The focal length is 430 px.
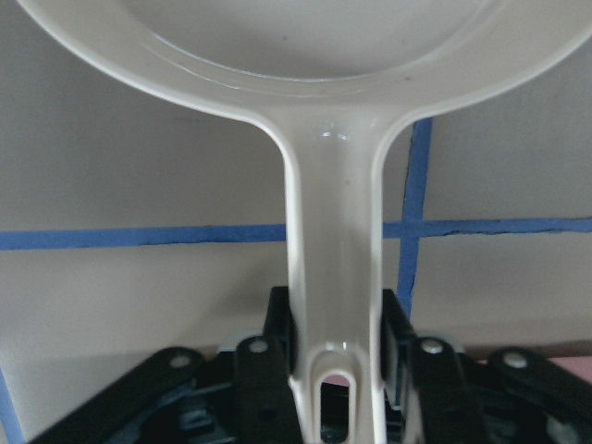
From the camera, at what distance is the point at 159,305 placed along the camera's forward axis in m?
0.233

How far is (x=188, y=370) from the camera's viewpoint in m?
0.099

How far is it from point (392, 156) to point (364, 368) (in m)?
0.116

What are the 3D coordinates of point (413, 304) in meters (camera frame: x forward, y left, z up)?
(0.244, -0.064, -0.048)

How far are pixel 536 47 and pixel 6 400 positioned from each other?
0.312 m

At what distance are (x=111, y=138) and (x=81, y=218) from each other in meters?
0.045

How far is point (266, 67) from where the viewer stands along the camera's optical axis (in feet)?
0.581

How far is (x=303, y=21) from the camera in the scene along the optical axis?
0.570 ft

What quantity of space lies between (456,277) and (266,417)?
0.185 metres

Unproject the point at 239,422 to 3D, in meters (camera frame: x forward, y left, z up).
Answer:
(0.081, 0.012, -0.038)

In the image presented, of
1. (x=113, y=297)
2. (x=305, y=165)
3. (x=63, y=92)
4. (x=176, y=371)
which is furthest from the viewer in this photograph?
(x=113, y=297)

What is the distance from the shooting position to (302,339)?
14.1 centimetres

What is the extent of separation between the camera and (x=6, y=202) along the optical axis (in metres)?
0.211

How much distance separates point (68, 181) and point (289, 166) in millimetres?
132

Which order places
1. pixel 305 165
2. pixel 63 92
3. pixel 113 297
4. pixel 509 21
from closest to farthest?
pixel 305 165, pixel 509 21, pixel 63 92, pixel 113 297

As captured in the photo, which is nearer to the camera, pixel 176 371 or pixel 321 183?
pixel 176 371

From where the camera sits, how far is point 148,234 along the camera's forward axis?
8.72 inches

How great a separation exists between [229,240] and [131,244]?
0.051 meters

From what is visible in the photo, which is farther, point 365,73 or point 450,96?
point 365,73

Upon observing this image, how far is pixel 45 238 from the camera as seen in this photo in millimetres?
218

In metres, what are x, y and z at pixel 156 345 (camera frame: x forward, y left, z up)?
(0.240, 0.080, -0.070)

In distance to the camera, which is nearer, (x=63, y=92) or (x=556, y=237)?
(x=63, y=92)

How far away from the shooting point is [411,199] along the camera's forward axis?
227 mm
